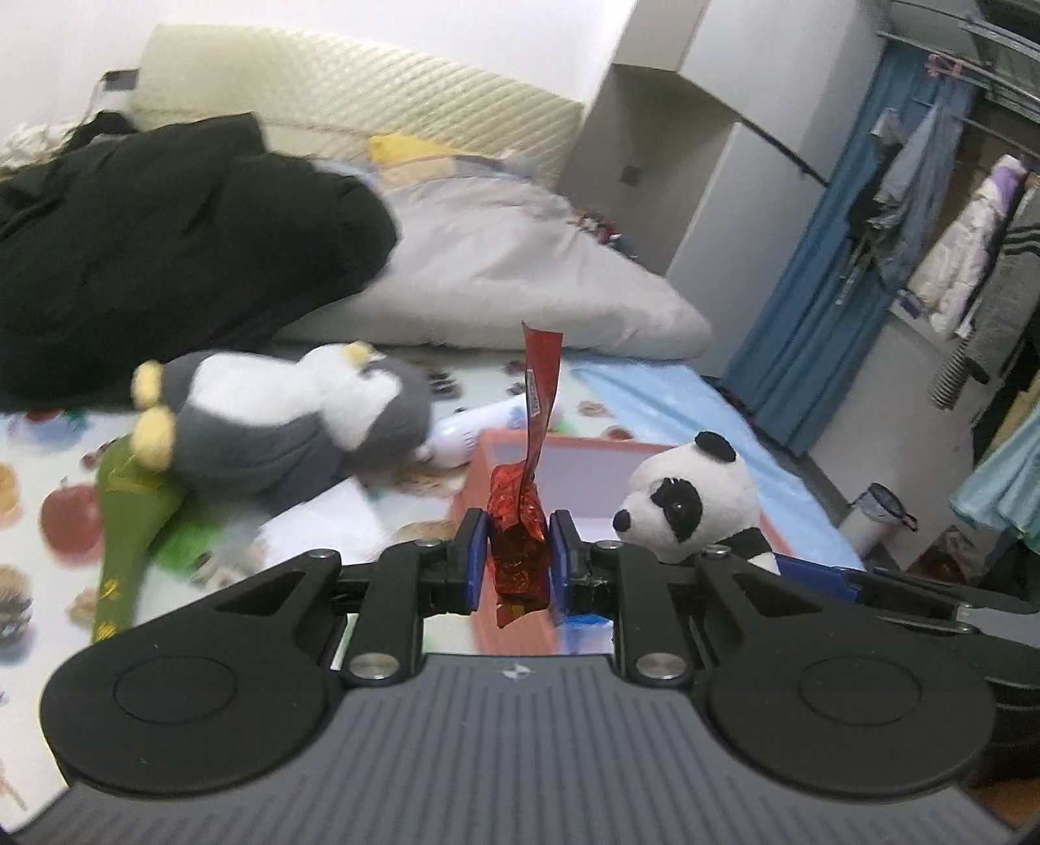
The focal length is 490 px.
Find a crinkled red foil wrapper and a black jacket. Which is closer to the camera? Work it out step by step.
Crinkled red foil wrapper: pixel (518, 517), depth: about 14.0 cm
Black jacket: pixel (168, 242), depth: about 44.4 cm
Depths: 14.0 < 44.4
Answer: crinkled red foil wrapper
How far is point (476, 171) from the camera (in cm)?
133.5
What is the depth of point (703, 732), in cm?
4.5
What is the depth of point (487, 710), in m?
0.052
